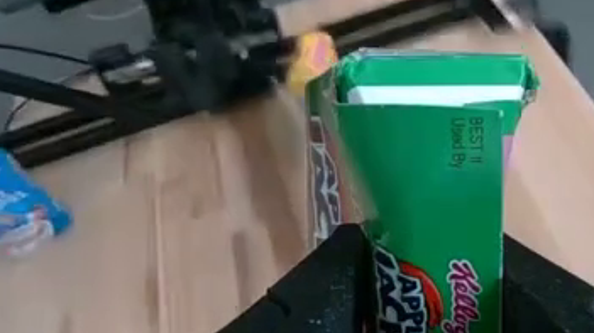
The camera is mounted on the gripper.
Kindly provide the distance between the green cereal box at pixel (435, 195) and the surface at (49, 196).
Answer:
Approximately 727 millimeters
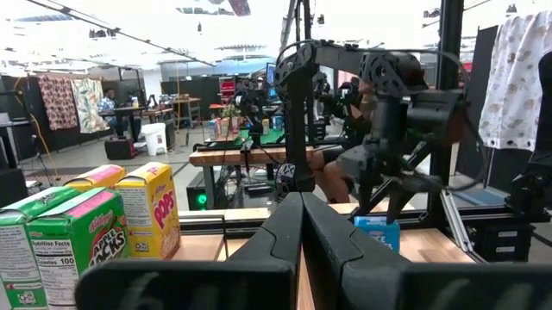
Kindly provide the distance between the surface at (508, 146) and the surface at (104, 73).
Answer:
Approximately 6176 millimeters
